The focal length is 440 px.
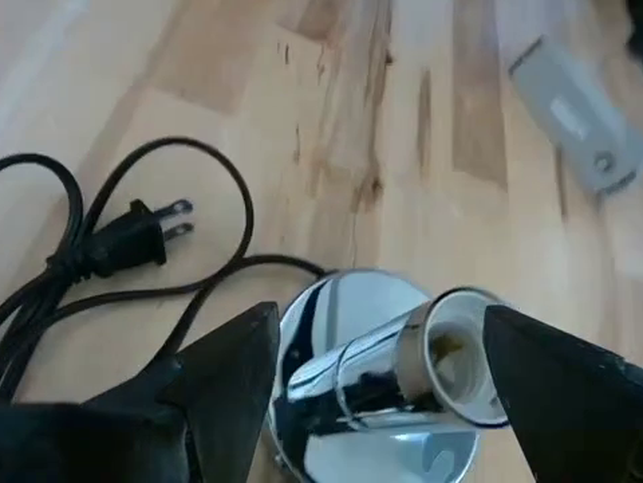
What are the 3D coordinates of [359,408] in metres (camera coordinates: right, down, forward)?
(0.012, 0.053, 0.138)

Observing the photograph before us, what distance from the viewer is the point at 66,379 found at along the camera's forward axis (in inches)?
6.00

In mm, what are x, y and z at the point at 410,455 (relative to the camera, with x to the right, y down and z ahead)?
(35, 84, 169)

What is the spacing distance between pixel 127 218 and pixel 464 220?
18.0cm

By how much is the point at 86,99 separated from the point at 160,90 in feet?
0.111

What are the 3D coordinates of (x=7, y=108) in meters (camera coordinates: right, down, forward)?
(-0.134, -0.057, 0.186)

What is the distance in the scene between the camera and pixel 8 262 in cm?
16.2

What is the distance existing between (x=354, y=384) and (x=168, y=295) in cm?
8.5

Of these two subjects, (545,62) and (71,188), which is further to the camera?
(545,62)

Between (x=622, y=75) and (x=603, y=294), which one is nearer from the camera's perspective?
(x=603, y=294)

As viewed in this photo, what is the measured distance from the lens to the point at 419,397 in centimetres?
11.6

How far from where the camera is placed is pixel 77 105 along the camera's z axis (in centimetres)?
19.8

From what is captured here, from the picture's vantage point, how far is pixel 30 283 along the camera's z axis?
0.153 m

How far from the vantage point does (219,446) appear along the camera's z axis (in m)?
0.070

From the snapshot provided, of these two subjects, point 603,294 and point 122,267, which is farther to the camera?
point 603,294

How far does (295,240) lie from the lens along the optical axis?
209 millimetres

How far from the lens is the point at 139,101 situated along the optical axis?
210mm

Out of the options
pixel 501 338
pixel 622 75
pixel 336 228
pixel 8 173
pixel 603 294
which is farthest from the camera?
pixel 622 75

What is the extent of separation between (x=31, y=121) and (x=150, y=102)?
51 millimetres

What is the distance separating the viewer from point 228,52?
24.4 cm

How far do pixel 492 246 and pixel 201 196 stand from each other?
166mm

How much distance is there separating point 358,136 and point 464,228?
0.268ft

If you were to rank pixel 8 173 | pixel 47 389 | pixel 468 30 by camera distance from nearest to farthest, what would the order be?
pixel 47 389
pixel 8 173
pixel 468 30
